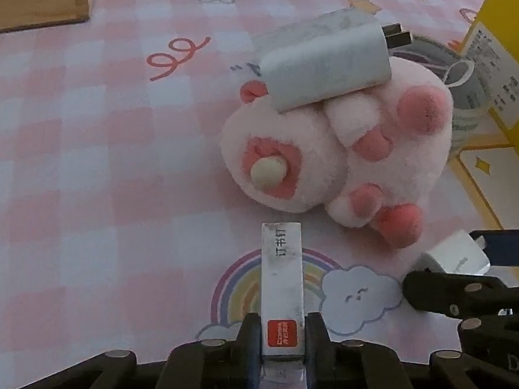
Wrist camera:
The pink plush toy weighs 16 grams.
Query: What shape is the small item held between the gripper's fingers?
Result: It is a long, narrow rectangular box.
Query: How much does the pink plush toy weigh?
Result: The pink plush toy weighs 16 grams.
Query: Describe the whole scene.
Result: A surface covered with a pink and white checked cloth holds a pink plush toy lying down with a white power adapter resting on it. Black gripper fingers at the bottom hold a small white box with a red label, above a printed rainbow and cloud. Parts of a yellow object, a clear container and another small white item show at the right.
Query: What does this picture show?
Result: It shows a black gripper holding a small white box over a pink checked cloth, near a pink plush toy with a white adapter on top of it.
